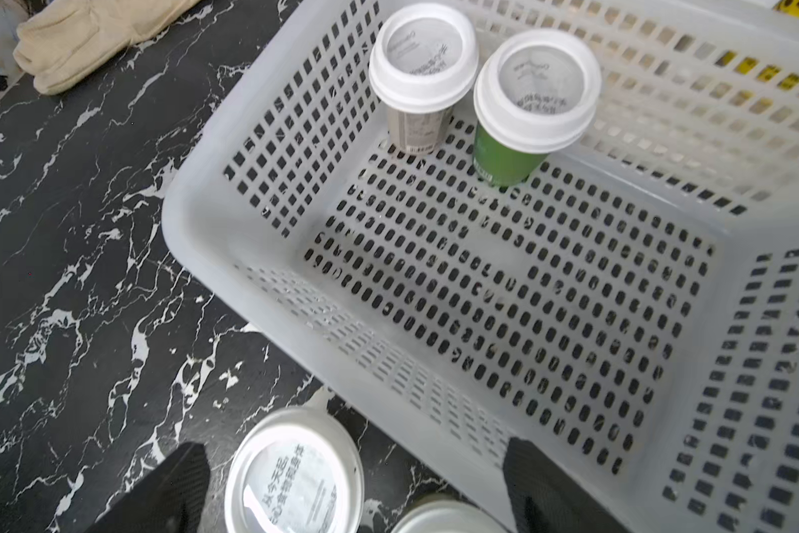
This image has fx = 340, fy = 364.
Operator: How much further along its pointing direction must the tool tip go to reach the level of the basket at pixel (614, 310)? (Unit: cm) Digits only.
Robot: 13.8
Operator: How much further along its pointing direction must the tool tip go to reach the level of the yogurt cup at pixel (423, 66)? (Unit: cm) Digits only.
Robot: 19.4
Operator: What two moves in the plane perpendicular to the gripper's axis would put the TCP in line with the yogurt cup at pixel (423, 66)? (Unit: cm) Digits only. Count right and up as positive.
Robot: [4.2, 9.8]
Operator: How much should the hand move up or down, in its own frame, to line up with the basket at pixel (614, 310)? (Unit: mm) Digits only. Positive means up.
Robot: -45
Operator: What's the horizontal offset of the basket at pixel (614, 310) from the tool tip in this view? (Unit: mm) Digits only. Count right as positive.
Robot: 180
